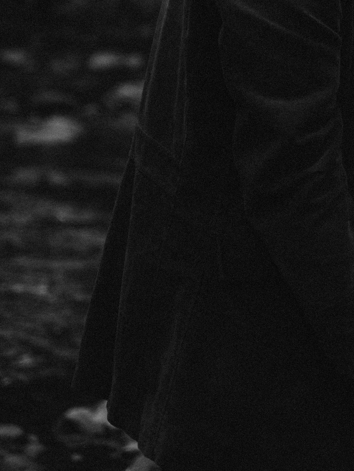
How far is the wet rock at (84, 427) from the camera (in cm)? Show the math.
Edges: (55, 431), (120, 431)
Physical size ≈ 17.5 cm
Size in pixels = 120 - 55 = 65 px
Focal length ≈ 2550 px
Distance from the camera = focal length × physical size / size in pixels = 2550 × 17.5 / 65 = 686.5 cm
